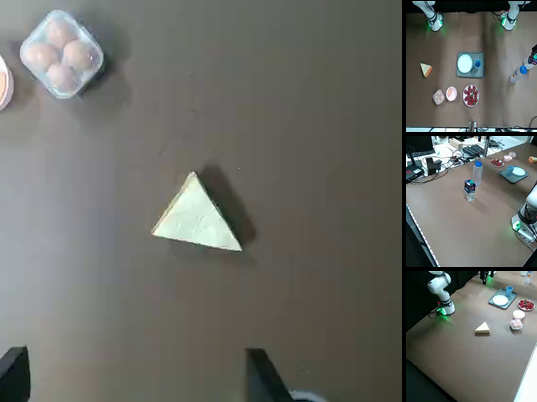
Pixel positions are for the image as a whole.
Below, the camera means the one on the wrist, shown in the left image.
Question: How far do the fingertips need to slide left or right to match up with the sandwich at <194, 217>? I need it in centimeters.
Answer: right by 6.1

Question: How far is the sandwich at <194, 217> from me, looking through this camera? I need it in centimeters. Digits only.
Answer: 58.1

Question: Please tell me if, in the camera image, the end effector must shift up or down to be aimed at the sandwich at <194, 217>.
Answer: up

